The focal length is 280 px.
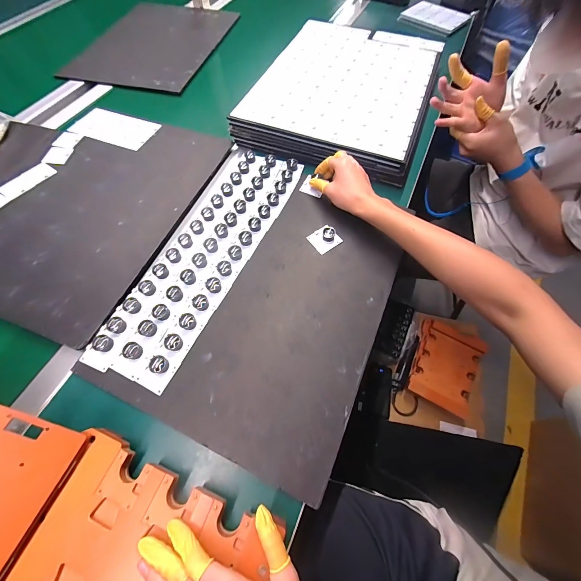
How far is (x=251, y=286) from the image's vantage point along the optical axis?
437mm

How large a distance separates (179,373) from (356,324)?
0.852ft

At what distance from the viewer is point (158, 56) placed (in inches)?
28.93

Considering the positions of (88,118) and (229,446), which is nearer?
(229,446)

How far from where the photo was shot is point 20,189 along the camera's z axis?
510 mm

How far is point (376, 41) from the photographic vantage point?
0.69 m

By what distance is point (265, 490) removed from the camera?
328 millimetres

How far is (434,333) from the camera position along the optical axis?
898 mm

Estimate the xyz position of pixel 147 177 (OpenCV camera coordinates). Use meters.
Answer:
(-0.279, -0.221, 0.536)

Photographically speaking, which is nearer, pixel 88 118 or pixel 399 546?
pixel 399 546

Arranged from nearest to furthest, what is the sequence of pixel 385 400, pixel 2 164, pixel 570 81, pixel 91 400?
1. pixel 91 400
2. pixel 570 81
3. pixel 2 164
4. pixel 385 400

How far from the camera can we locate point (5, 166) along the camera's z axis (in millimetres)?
565

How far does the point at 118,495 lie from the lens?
0.29 metres

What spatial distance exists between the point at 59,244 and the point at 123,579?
1.518ft

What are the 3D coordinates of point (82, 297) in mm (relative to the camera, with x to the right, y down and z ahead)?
(-312, 12, 412)

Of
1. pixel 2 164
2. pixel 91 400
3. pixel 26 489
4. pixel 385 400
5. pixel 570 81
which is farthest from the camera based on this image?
pixel 385 400

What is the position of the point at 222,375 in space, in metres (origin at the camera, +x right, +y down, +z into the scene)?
(-0.093, 0.116, 0.374)

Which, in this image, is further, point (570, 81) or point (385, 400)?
point (385, 400)

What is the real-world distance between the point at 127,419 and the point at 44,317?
0.20 m

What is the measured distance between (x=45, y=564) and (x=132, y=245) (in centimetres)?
39.5

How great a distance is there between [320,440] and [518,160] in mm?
583

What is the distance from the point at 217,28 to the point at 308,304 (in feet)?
3.21

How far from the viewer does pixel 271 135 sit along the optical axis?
1.844ft
